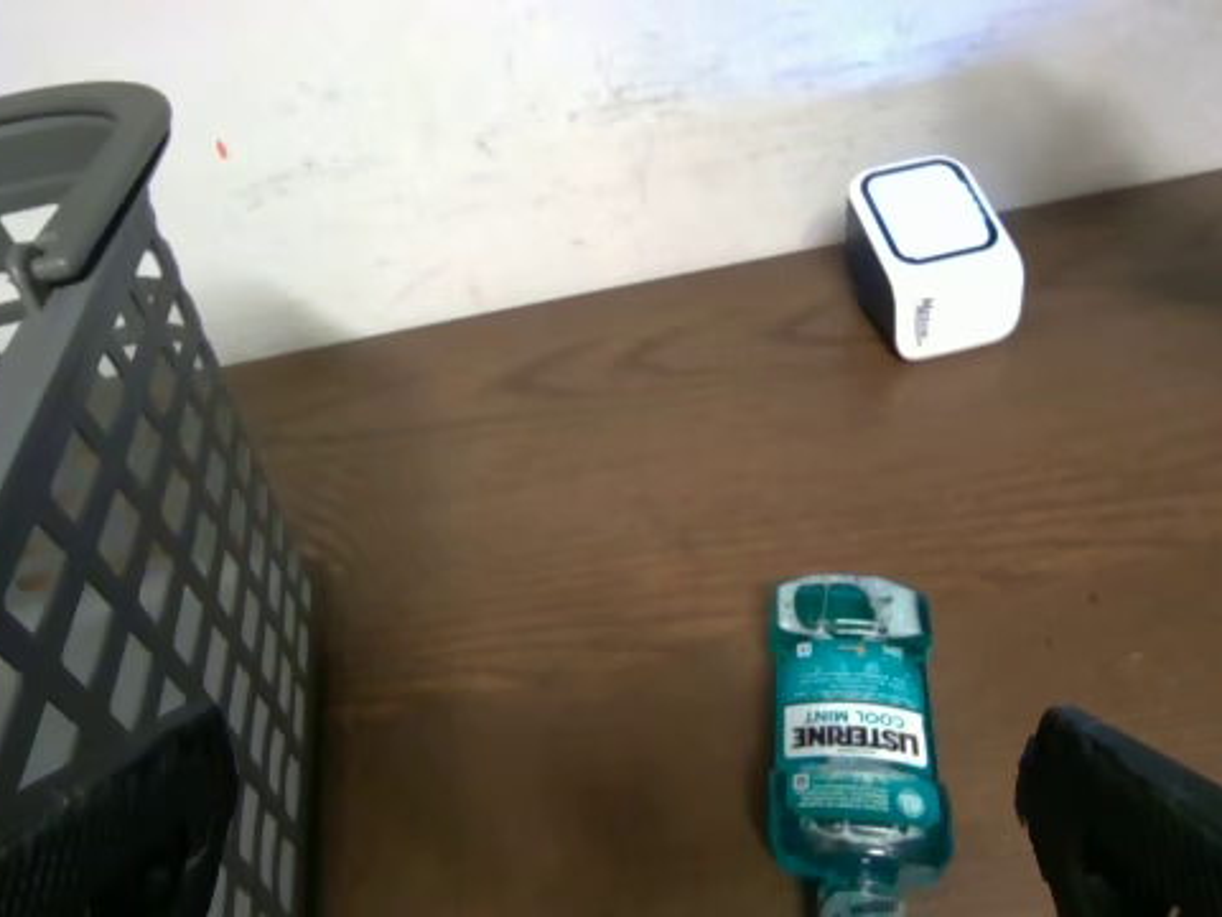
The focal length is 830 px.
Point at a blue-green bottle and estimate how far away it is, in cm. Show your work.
Location: (859, 798)
Endpoints: (775, 746), (933, 746)
Size in the image = 933 − 775 = 158 px
True size ≈ 6.5 cm
Depth = focal length × true size / size in the image = 830 × 6.5 / 158 = 34.1 cm
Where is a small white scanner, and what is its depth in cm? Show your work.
Location: (933, 258)
Endpoints: (909, 160), (956, 350)
Size in the image = √((956 − 909)² + (350 − 160)²) = 196 px
True size ≈ 13.8 cm
Depth = focal length × true size / size in the image = 830 × 13.8 / 196 = 58.4 cm
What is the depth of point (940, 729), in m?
0.377
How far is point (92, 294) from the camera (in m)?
0.230
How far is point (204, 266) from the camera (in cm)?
62.4
